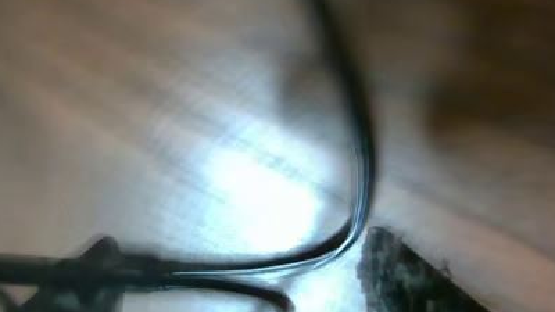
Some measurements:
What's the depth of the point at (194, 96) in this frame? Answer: 0.137 metres.
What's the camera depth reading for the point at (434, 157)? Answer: 0.123 metres.
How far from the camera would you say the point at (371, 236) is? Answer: 0.136 metres.
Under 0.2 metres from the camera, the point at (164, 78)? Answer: Yes.
